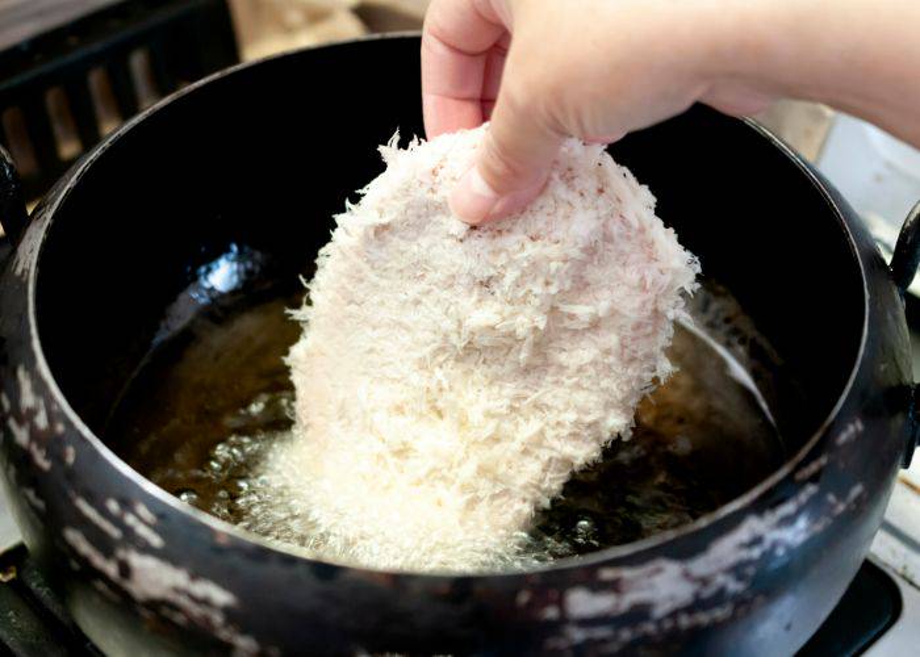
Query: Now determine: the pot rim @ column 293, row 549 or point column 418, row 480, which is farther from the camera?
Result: point column 418, row 480
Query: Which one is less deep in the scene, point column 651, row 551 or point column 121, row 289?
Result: point column 651, row 551
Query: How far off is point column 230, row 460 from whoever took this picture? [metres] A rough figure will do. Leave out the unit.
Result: 0.54
